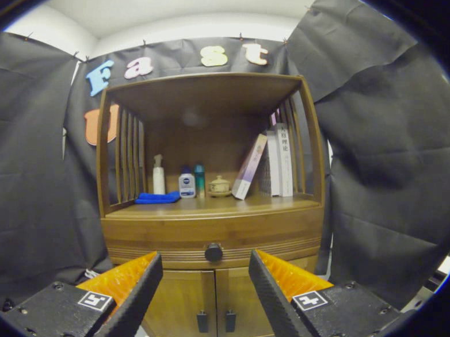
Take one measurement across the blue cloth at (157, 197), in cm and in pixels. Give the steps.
True size ≈ 15.3 cm
Endpoints: (135, 199), (179, 196)
Apparent size = √((179 - 135)² + (199 - 196)²) = 44 px
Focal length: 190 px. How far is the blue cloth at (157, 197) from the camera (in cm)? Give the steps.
Distance = focal length × true size / apparent size = 190 × 15.3 / 44 = 66.1 cm
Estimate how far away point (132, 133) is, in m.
0.604
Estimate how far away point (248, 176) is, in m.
0.565
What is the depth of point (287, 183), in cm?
54.5
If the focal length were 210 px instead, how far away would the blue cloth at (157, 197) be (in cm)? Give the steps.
Distance = focal length × true size / apparent size = 210 × 15.3 / 44 = 73.0 cm
